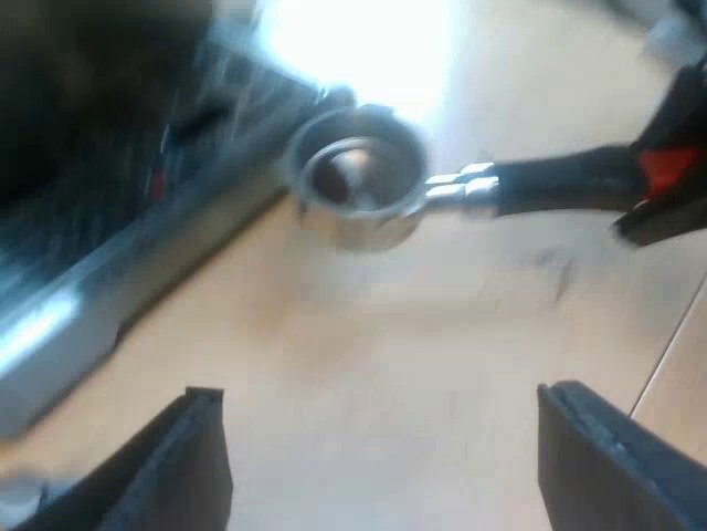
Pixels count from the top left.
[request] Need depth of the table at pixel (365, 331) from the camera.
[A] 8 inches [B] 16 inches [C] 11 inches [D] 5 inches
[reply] B
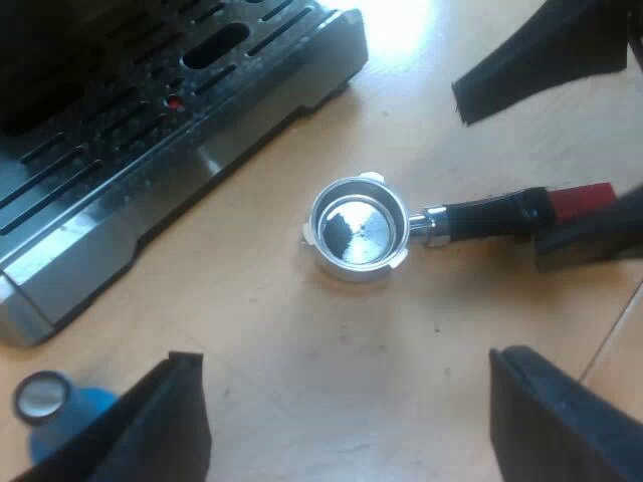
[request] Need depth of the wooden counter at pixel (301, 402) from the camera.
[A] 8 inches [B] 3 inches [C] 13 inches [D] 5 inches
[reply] C
